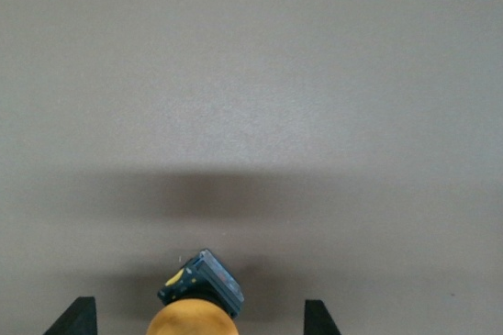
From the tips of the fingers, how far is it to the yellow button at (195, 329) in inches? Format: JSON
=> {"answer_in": 0.9}
